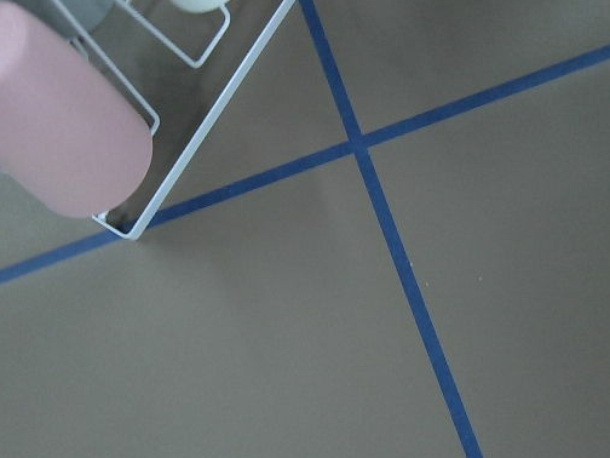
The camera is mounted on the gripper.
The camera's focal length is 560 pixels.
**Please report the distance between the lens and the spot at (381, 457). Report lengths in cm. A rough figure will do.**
approximately 36 cm

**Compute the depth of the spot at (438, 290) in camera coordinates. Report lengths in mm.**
approximately 375 mm

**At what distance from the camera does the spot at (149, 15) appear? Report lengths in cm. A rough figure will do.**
approximately 42 cm

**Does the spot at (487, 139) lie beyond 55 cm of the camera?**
no

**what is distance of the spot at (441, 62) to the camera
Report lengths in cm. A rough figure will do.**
approximately 40 cm

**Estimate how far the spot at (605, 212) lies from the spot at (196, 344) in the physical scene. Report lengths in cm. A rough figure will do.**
approximately 29 cm

